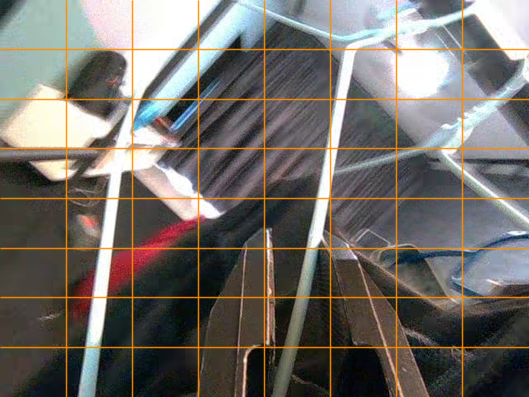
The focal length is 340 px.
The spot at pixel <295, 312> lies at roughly 9.0 cm from the camera.
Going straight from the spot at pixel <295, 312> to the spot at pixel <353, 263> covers 2.1 cm.
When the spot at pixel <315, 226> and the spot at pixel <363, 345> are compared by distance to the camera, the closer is the spot at pixel <363, 345>.
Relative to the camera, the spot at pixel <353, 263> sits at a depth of 8.4 cm.
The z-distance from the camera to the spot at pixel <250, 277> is 8.0 cm.
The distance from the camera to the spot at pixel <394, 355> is 6.3 cm.
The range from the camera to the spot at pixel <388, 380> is 6.1 cm.
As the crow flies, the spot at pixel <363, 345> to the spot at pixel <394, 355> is 0.6 cm.
